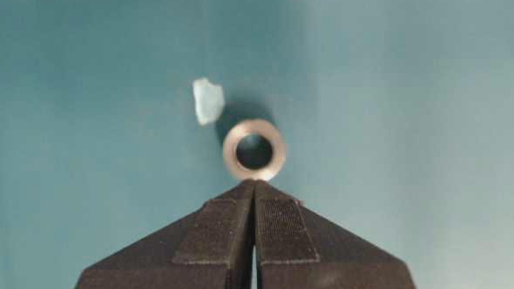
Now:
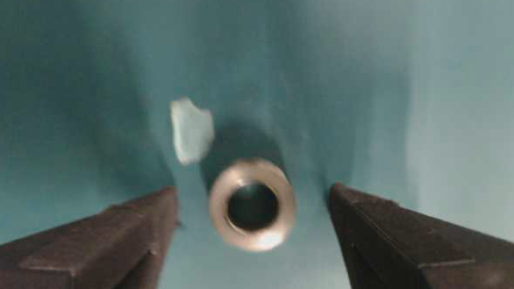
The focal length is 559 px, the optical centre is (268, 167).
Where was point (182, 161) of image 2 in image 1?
[201, 122]
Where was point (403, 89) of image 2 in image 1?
[359, 64]
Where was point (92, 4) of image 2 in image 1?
[135, 14]
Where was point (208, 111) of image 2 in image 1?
[220, 87]
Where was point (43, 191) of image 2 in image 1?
[104, 149]
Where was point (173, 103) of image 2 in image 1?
[194, 82]
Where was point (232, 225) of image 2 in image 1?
[239, 165]
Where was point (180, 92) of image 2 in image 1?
[199, 74]
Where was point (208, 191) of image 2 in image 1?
[221, 143]
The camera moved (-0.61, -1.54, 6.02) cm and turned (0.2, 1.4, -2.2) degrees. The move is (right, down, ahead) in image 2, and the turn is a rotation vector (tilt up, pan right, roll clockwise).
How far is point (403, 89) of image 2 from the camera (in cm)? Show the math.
Same point in image 1: (359, 64)
Lens distortion: small
With the camera's turn undone = (359, 64) rotated by (-0.2, -1.4, 2.2) degrees = (349, 70)
Parallax in x = 349 - 403 = -54 px
Pixels from centre = 349 - 268 = 81 px
Depth = (focal length * move right - pixels from centre * move ahead) / parallax = (559 * (-0.61) - 81 * 6.02) / (-54) = (-340.99 - 487.62) / (-54) = -828.61 / (-54) = 15.3 cm
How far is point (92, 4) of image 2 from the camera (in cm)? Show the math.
Same point in image 1: (135, 14)
Lens distortion: small
With the camera's turn undone = (135, 14) rotated by (-0.2, -1.4, 2.2) degrees = (127, 10)
Parallax in x = 127 - 92 = 35 px
Pixels from centre = 127 - 268 = -141 px
Depth = (focal length * move right - pixels from centre * move ahead) / parallax = (559 * (-0.61) - (-141) * 6.02) / 35 = (-340.99 - (-848.82)) / 35 = 507.83 / 35 = 14.5 cm
